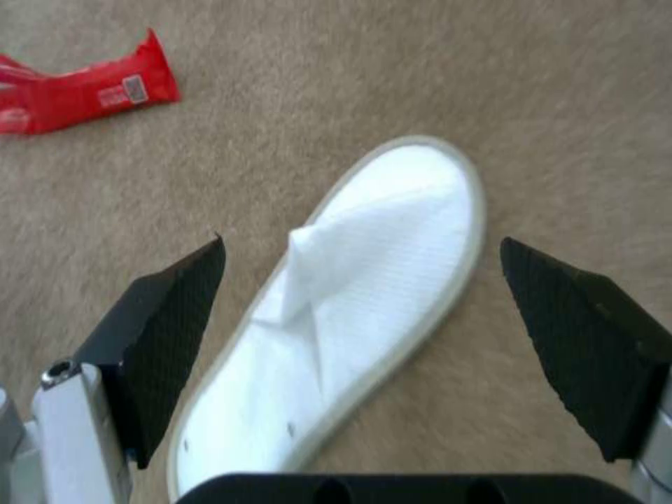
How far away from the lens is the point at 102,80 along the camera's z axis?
13.86 inches

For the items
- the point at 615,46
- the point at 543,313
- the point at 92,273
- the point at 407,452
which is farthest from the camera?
the point at 92,273

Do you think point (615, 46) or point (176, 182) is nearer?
point (615, 46)

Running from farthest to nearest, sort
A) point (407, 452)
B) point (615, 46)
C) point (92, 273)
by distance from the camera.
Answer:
point (92, 273), point (615, 46), point (407, 452)

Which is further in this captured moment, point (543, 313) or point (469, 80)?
point (469, 80)

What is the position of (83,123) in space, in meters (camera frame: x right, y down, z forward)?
(-0.289, -0.109, 0.387)

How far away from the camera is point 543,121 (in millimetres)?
263

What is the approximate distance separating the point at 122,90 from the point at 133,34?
9.8 centimetres

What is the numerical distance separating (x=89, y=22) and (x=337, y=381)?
484mm

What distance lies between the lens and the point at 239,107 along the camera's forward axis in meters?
0.339

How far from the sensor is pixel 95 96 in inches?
14.09

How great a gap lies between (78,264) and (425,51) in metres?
0.366

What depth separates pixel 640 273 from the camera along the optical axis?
219mm

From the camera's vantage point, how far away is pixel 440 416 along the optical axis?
8.79 inches

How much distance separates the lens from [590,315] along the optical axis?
3.30 inches

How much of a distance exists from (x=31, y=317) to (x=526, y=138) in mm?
462

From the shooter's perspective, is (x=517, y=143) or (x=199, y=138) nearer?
(x=517, y=143)

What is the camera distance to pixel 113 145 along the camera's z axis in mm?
365

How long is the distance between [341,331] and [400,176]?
0.097 meters

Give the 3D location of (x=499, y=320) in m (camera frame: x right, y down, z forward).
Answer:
(0.112, 0.036, 0.231)

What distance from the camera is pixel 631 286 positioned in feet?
0.716

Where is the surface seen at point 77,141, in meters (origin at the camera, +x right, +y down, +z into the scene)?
(-0.292, -0.093, 0.381)

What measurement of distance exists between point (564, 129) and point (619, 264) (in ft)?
0.278
